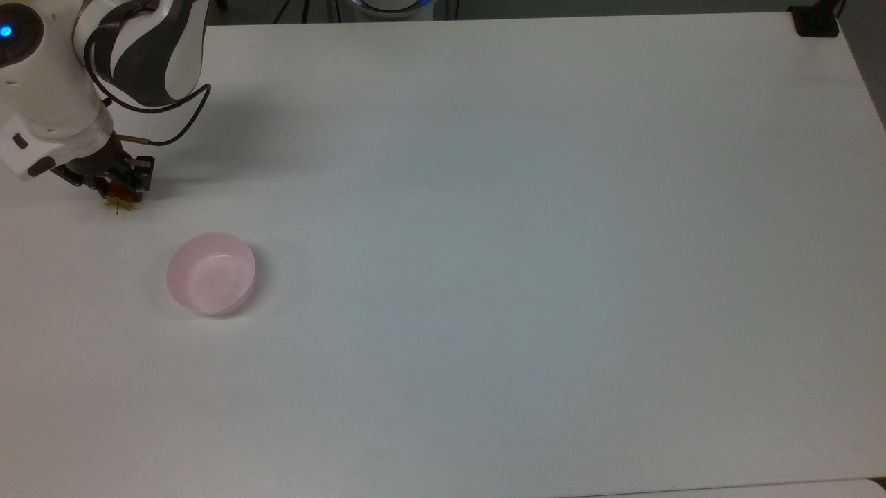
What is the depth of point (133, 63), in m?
0.658
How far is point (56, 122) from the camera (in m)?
0.685
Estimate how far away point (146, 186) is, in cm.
88.3
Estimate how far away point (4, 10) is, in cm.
60.7
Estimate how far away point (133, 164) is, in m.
0.841
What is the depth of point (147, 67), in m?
0.658
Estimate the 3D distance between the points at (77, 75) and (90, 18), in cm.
6.2
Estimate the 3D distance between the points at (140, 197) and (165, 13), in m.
0.358
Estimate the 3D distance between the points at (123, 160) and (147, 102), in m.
0.171
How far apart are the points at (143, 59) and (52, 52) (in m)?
0.083
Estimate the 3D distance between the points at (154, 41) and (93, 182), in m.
0.301
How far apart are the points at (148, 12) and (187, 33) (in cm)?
4.9
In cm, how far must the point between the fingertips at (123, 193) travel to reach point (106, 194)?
2.2
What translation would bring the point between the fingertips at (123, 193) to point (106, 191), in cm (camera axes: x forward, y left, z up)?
-1.2, 1.9, 0.1
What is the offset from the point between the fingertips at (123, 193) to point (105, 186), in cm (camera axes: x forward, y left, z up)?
-1.7, 1.8, 0.9
